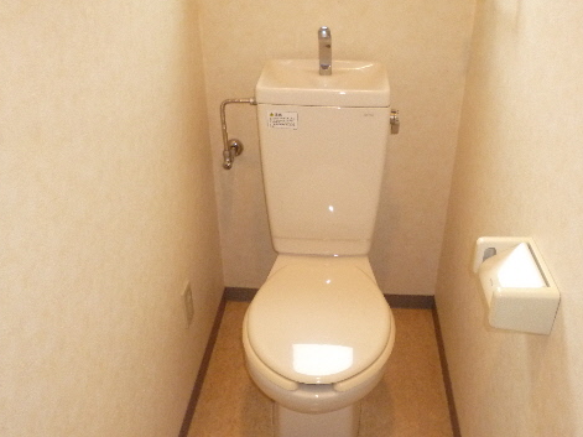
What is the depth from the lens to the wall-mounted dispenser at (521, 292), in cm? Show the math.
Edges: (516, 237), (516, 332)
Real size across the line of sight ≈ 15.8 cm
Size in pixels = 332 − 237 = 95 px
Focal length ≈ 550 px
Distance from the camera = focal length × real size ÷ size in pixels = 550 × 15.8 ÷ 95 = 91.5 cm
